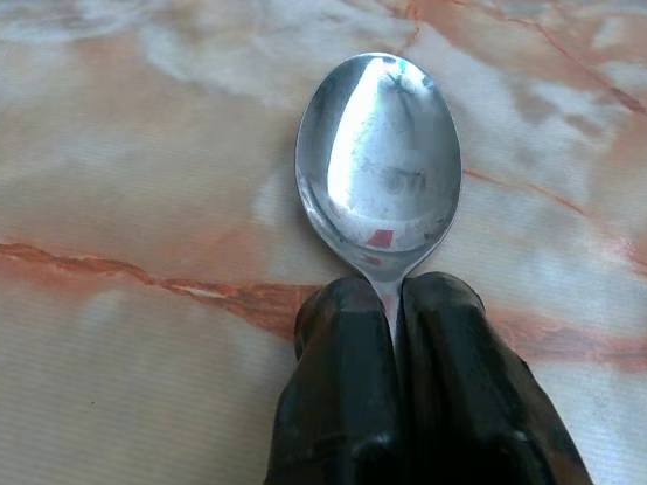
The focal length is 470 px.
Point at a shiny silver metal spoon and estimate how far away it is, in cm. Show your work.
Pixel: (376, 146)
Opposite edges: (295, 150), (450, 224)
Span in the image = sqrt((450 - 295)**2 + (224 - 150)**2) = 172 px
Actual span ~ 4.5 cm
Depth = focal length * actual span / span in the image = 470 * 4.5 / 172 = 12.3 cm
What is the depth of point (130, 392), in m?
0.10
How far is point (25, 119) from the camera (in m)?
0.14
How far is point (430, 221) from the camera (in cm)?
11.8
